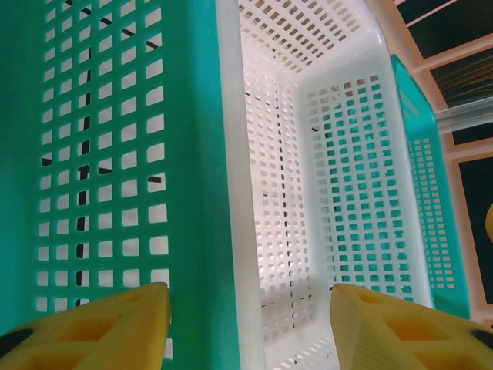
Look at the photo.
toward the green basket seen at (96, 225), the camera-relative depth direction for the white basket seen at (317, 67): closer
Direction to move the gripper sideways, away from the white basket seen at (317, 67): left.
Compared with the green basket seen at (96, 225), the jaws are further to the right in the image.
